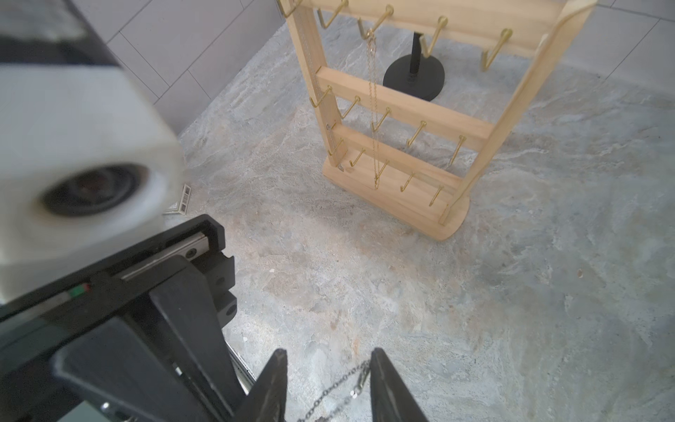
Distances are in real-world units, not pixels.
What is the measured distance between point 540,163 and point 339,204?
0.328m

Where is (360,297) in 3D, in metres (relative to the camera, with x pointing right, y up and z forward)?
(0.053, -0.108, 0.372)

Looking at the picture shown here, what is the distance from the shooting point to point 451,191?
1.027 ft

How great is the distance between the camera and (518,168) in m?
0.379

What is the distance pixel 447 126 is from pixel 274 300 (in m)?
0.343

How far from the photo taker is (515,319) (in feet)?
1.043

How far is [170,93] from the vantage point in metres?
0.603

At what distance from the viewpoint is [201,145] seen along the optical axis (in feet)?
1.854

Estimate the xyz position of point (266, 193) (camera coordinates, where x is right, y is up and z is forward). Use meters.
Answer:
(-0.123, 0.056, 0.480)

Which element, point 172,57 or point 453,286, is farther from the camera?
point 172,57

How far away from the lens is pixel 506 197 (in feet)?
1.213

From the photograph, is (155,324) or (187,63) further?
(187,63)

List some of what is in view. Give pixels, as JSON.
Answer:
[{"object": "thin gold chain", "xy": [373, 109]}, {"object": "small barcode label", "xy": [184, 200]}, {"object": "necklace", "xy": [361, 381]}]

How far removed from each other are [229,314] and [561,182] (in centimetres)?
48.1

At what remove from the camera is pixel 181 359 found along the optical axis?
94 millimetres

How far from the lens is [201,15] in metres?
0.566

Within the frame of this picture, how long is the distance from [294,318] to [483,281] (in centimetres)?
29.0

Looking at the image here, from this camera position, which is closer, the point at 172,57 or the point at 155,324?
the point at 155,324
